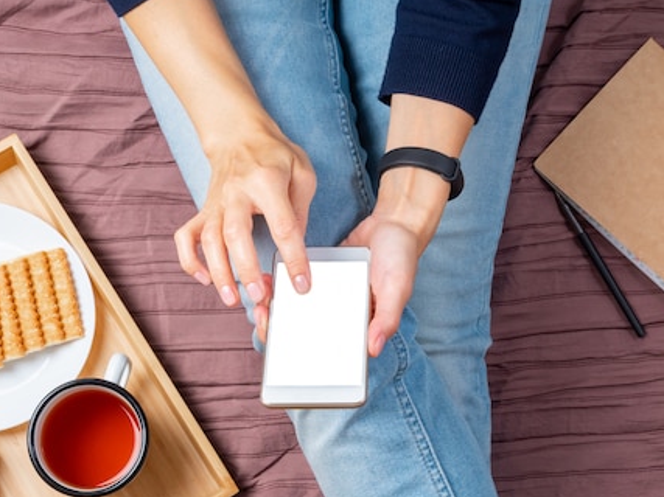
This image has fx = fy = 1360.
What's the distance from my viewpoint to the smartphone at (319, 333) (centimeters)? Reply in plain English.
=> The z-distance from the camera to the smartphone at (319, 333) is 90.6 centimeters.
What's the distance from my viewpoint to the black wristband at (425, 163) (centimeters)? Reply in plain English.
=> The z-distance from the camera to the black wristband at (425, 163) is 97.8 centimeters.
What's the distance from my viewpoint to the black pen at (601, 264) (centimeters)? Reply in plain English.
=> The z-distance from the camera to the black pen at (601, 264) is 116.8 centimeters.
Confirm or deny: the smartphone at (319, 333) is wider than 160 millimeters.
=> no
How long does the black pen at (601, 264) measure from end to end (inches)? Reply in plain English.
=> The overall length of the black pen at (601, 264) works out to 5.8 inches.
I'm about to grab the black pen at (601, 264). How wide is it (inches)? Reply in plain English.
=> The true width of the black pen at (601, 264) is 0.4 inches.
